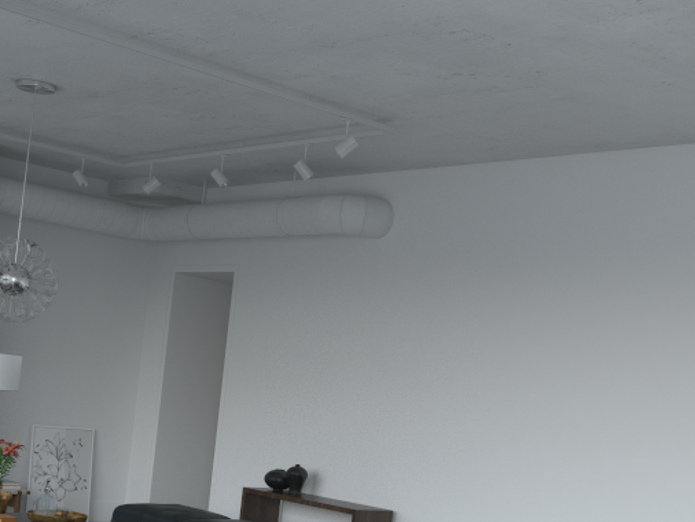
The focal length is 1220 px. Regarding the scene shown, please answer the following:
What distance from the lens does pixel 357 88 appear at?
285 inches

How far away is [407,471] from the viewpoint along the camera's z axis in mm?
9008

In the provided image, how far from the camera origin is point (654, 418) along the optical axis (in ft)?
24.6

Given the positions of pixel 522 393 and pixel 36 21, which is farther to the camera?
pixel 522 393

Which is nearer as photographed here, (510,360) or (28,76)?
(28,76)

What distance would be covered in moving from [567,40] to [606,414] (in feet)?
9.32

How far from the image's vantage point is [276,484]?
967 cm

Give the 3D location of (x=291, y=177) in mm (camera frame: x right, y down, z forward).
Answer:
(-468, -696, 10419)

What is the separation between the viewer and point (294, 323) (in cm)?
1024

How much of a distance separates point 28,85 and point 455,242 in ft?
10.4

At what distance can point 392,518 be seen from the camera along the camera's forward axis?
8978mm

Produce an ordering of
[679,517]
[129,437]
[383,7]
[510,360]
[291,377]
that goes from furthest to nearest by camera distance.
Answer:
1. [129,437]
2. [291,377]
3. [510,360]
4. [679,517]
5. [383,7]

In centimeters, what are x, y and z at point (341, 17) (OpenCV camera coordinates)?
(-3, -116, 593)

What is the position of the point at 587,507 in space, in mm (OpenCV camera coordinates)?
(1555, 1597, 7764)

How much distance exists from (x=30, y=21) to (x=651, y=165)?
12.7 feet

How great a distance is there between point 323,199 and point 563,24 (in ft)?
13.5

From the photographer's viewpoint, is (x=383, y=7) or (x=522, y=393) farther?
(x=522, y=393)

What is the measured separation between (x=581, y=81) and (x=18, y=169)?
6.18 metres

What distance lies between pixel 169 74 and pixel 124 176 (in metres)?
4.04

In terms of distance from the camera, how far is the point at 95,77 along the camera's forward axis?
7.68 metres

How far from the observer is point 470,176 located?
900cm

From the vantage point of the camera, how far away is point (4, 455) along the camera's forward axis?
7745 millimetres

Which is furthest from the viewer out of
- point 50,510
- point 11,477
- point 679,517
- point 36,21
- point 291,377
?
point 11,477
